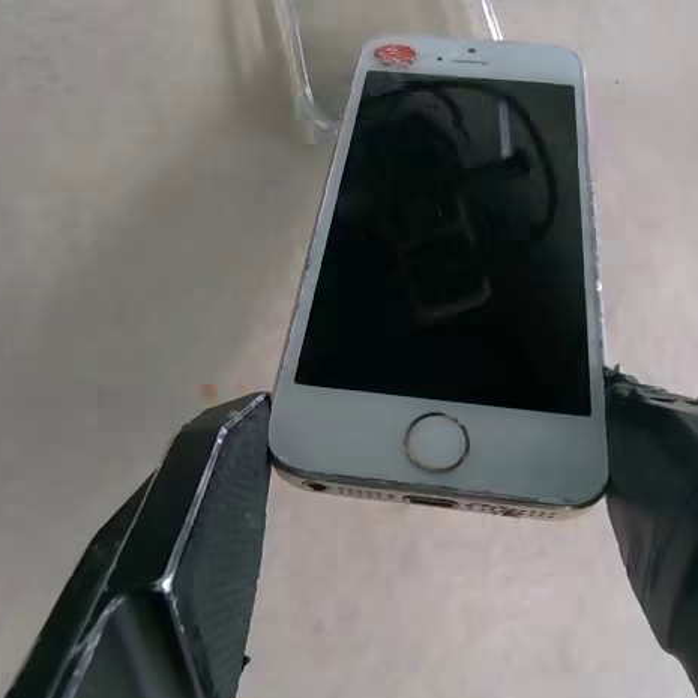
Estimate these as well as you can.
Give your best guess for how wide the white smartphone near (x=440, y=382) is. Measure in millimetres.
53 mm
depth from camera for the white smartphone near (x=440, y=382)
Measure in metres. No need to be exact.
0.10 m
